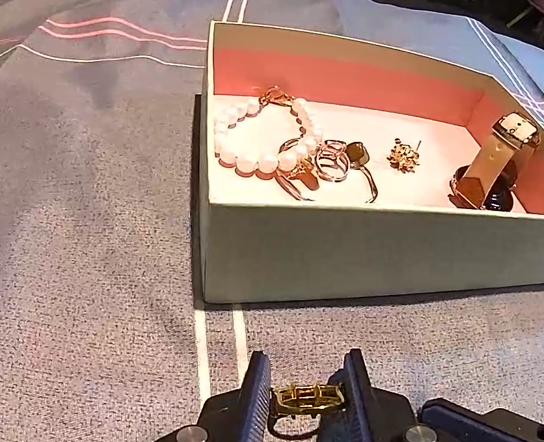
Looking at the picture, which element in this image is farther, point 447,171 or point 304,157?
point 447,171

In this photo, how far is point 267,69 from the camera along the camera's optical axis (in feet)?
0.757

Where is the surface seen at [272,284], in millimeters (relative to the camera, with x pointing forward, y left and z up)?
(135, 0, -21)

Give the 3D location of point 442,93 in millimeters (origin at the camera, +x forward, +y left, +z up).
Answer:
(254, -117, 92)

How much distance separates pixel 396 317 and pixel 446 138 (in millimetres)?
163

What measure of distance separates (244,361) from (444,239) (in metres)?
0.080

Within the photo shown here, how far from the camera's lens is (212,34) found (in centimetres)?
18.9

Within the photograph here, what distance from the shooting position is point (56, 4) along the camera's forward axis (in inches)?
11.75

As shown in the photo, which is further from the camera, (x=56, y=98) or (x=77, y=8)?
(x=77, y=8)

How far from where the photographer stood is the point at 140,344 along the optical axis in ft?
0.414

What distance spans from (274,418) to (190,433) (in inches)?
1.75

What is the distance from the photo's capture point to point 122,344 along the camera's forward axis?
124 millimetres

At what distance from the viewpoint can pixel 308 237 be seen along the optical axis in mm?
120

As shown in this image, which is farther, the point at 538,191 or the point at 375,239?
the point at 538,191

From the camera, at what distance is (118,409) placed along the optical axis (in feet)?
0.356

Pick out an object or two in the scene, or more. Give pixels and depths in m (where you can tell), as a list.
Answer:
- pearl bracelet [248,140]
- watch [502,156]: 0.178 m
- grey-blue striped bedspread [17,244]: 0.142 m
- gold earring [405,159]: 0.220 m

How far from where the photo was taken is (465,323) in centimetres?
15.0

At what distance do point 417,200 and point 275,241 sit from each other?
11.6cm
